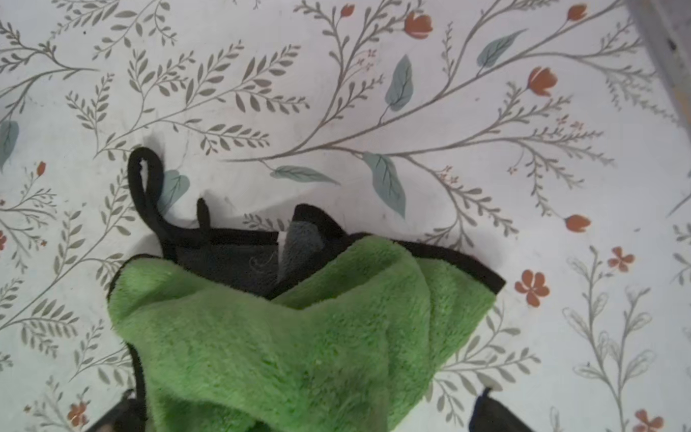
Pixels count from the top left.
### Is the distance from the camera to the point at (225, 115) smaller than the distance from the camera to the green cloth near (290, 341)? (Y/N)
N

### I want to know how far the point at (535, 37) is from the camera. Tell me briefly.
Roughly 20.6 centimetres.

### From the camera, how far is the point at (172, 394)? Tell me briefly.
The camera is 13.7 centimetres from the point at (172, 394).

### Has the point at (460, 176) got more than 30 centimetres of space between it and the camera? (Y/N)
N

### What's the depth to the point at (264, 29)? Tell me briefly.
I'd say 20.9 centimetres.

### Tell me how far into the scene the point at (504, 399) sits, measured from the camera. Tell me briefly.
Roughly 18.4 centimetres from the viewpoint.

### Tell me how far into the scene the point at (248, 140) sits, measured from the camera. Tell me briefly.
Somewhere near 20.0 centimetres.

